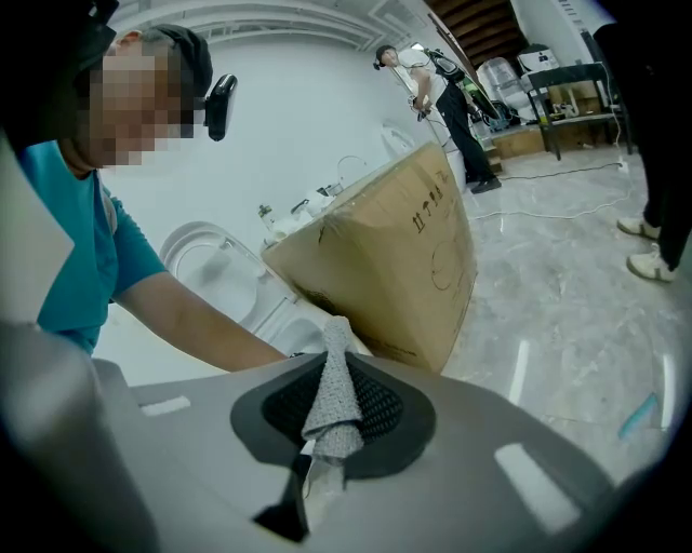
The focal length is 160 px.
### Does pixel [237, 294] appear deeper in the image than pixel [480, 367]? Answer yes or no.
yes

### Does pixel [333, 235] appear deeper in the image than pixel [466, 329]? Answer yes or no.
no

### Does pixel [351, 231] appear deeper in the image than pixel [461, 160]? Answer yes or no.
no

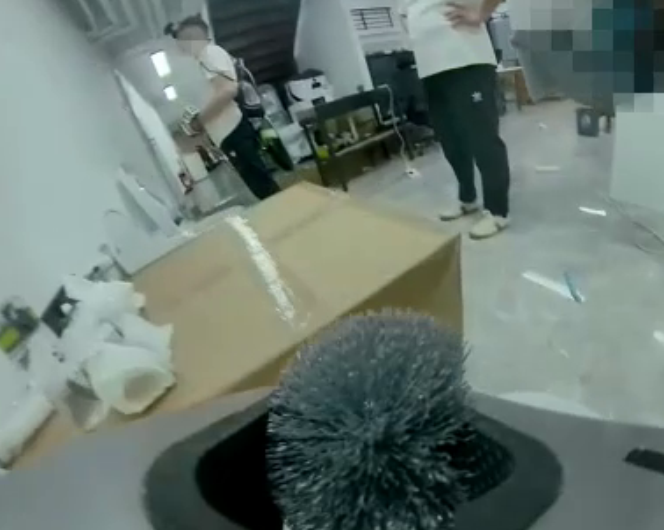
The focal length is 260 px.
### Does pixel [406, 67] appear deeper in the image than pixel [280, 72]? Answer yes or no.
no

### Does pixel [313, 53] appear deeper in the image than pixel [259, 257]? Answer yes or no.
yes

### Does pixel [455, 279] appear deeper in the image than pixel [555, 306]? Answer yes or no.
no

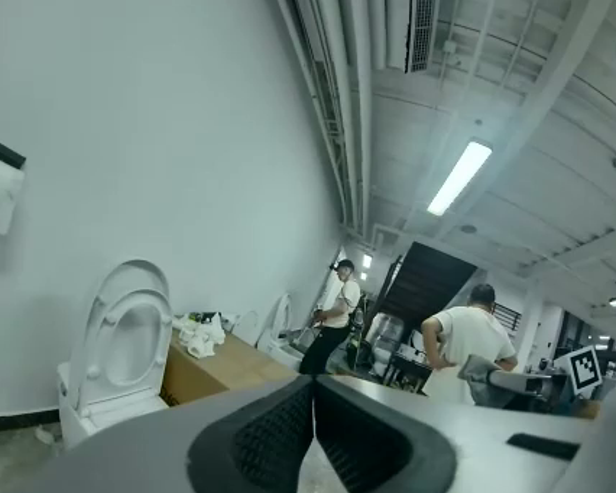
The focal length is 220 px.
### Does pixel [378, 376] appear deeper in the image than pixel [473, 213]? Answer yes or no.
yes

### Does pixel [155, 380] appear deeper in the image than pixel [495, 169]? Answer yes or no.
no

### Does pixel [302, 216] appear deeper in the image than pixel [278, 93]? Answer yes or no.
yes

